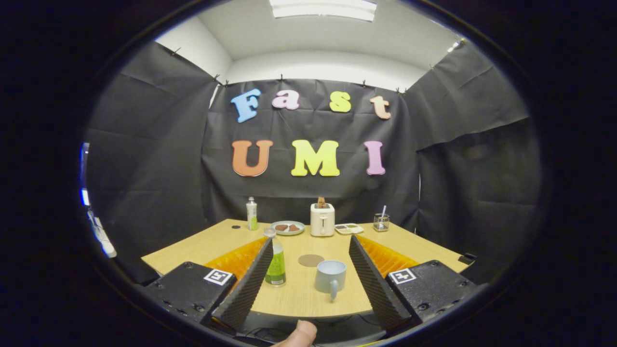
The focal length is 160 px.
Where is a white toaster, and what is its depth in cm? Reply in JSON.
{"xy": [322, 219], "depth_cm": 74.0}
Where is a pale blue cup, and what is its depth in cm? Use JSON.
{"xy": [331, 276], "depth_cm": 27.8}
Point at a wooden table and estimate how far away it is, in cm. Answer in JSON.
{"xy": [212, 243], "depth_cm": 51.1}
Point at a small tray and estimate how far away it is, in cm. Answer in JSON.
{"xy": [349, 228], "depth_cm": 81.5}
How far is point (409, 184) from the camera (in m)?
1.08
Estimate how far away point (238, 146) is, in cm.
105.3
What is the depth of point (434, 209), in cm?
88.0
